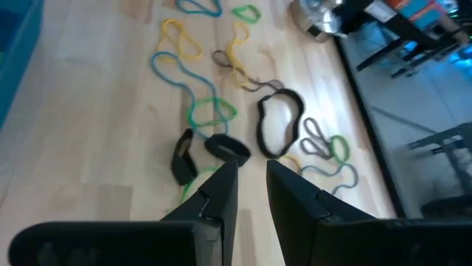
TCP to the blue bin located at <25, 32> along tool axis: 10 centimetres
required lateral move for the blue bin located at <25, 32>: Left
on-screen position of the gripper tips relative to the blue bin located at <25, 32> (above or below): Below
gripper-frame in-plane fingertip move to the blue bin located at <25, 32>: Left 17 centimetres, up 6 centimetres
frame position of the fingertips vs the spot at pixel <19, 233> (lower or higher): Higher
